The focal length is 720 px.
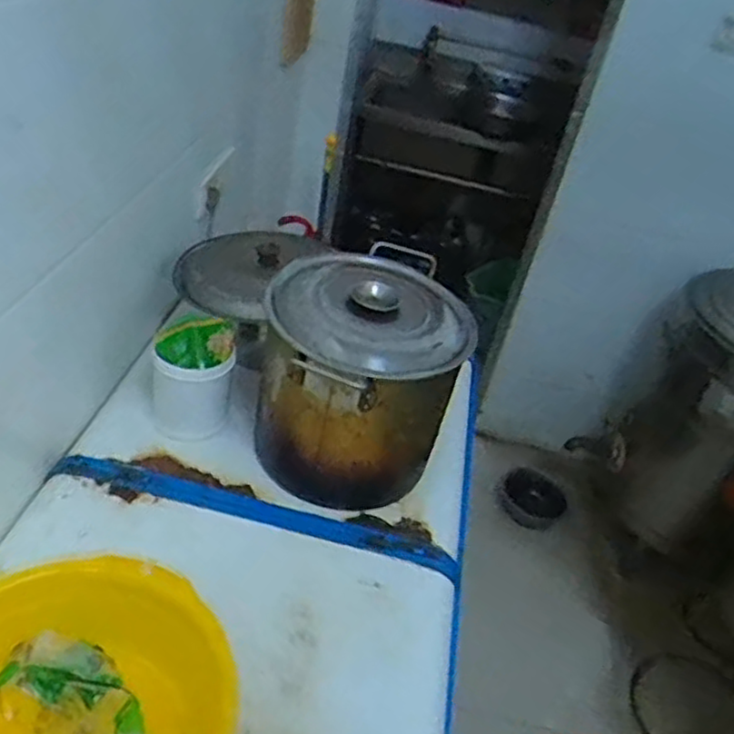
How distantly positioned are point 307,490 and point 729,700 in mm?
1376

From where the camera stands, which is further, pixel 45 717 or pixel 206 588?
pixel 206 588

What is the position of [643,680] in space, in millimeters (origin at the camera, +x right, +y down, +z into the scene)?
(657, 746, 1723)

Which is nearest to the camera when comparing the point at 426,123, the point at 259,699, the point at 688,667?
the point at 259,699

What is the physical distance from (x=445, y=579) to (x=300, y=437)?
26.3 cm

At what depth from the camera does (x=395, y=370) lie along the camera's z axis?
2.801 feet

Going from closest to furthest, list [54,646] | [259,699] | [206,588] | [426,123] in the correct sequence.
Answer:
[54,646]
[259,699]
[206,588]
[426,123]

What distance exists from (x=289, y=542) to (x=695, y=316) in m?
1.607

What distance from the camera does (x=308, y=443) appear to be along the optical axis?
914mm

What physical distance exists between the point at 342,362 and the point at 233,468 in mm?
259

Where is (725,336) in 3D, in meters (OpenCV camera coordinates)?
(1.000, -0.085, 2.026)

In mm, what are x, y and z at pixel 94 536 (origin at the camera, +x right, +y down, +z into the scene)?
(-328, 204, 868)

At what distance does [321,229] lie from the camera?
2044 millimetres

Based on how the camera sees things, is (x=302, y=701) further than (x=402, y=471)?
No

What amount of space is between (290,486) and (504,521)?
1.387 m

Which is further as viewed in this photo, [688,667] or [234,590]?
[688,667]

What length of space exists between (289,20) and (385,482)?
1.312 metres

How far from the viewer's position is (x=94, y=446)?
1002mm

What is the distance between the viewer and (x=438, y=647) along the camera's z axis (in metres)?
0.872

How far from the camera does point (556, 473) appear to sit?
7.674ft

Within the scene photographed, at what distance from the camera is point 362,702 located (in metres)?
0.795

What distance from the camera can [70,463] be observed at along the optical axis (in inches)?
37.11

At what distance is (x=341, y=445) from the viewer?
2.979 ft
